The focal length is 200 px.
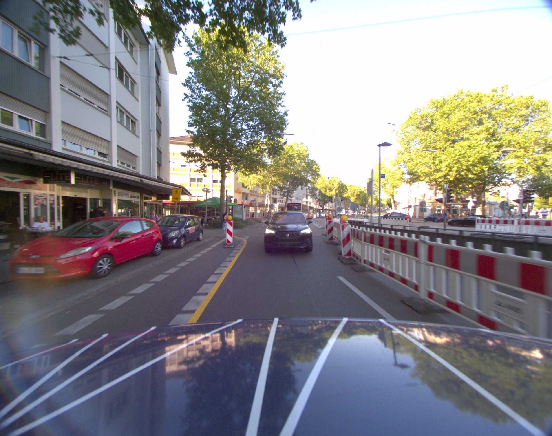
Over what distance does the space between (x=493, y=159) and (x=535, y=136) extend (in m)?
5.09

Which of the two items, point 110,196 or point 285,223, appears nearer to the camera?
point 285,223

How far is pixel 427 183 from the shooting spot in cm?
4097

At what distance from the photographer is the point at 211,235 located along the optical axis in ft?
49.7

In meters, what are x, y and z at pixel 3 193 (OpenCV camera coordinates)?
(-10.09, -0.92, 7.59)

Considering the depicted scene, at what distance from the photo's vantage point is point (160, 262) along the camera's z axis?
7.19 metres

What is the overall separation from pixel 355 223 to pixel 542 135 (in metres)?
41.3

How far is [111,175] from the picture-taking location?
9.86 meters

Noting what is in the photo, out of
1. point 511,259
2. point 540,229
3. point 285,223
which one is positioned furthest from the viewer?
point 540,229

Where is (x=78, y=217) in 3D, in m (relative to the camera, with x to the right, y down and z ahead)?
(-11.93, -0.01, 12.37)

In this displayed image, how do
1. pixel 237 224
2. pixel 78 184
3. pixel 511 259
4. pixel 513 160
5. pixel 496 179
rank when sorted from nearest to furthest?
1. pixel 511 259
2. pixel 78 184
3. pixel 237 224
4. pixel 513 160
5. pixel 496 179

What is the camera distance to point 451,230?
57.1 feet

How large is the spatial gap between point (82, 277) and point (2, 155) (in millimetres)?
5267

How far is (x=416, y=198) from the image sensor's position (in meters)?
50.9

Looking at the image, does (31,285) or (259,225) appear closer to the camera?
(31,285)

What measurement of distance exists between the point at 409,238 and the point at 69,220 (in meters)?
21.1

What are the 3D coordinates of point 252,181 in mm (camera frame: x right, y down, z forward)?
(-4256, -6668, 36937)

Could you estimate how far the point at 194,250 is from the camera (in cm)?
971

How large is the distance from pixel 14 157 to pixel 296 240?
400 inches

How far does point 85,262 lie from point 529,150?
51.5 metres

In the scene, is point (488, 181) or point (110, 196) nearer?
point (110, 196)

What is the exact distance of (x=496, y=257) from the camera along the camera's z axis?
14.3 ft

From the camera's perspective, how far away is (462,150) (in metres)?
28.3
